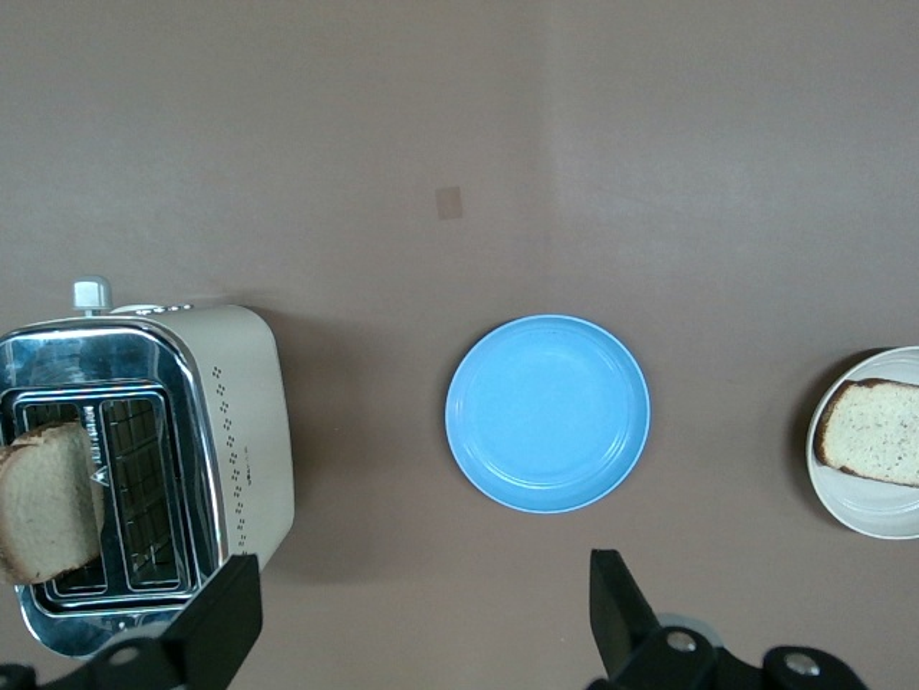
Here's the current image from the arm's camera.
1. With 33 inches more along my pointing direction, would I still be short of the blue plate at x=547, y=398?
Nope
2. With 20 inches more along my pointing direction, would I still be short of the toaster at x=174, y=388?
Nope
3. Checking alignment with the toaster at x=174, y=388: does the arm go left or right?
Left
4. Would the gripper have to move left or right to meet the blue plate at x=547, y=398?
Right
